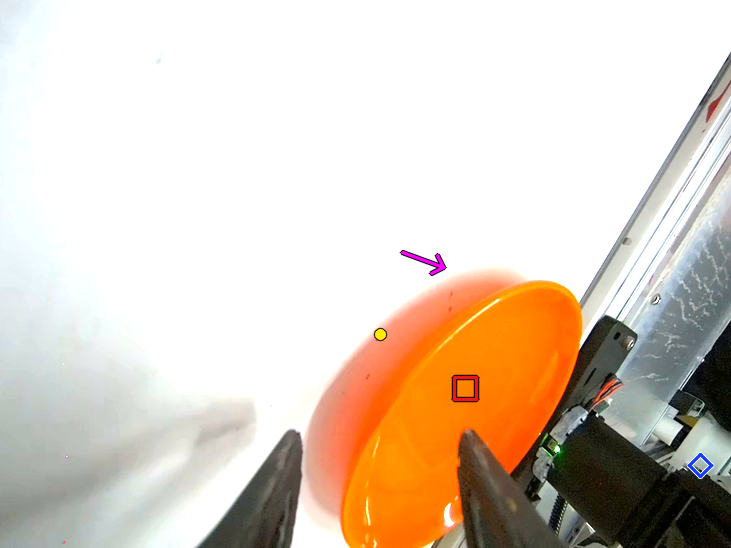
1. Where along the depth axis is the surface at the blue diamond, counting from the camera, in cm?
66.0
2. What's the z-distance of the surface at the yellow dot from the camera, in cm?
11.7
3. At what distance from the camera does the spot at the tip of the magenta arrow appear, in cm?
11.9
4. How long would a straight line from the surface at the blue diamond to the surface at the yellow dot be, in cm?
99.4
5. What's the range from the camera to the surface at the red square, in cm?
15.5
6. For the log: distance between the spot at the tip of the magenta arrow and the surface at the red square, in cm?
6.9
